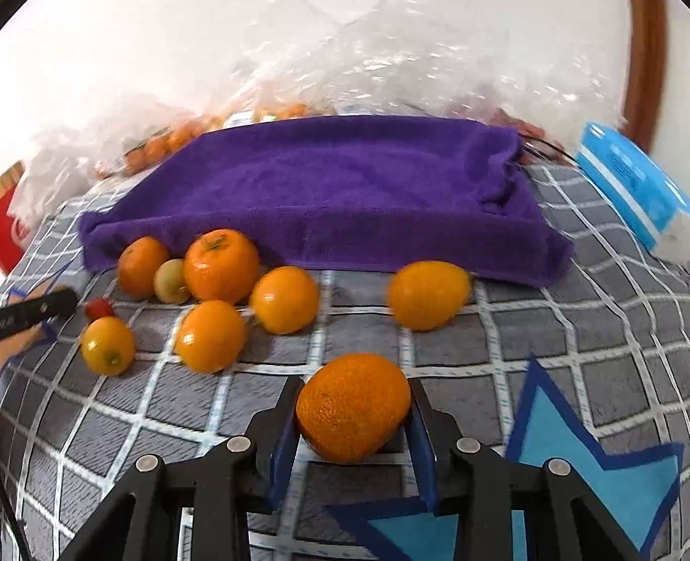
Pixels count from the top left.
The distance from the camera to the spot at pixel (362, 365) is 98 millimetres.
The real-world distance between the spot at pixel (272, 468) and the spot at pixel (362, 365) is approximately 45 millimetres.
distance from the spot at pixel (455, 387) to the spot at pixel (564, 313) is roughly 79 millimetres
